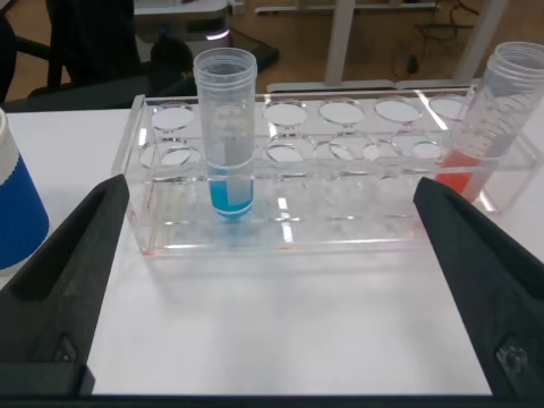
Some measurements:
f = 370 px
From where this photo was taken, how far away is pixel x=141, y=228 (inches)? 9.8 in
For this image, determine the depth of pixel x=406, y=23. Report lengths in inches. 88.7 in
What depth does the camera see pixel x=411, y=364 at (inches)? 8.0 in
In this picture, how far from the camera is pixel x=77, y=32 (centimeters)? 115.1 cm
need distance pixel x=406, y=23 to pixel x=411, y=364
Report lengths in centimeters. 247.2 cm
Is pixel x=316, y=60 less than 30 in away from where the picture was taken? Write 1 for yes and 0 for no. 0
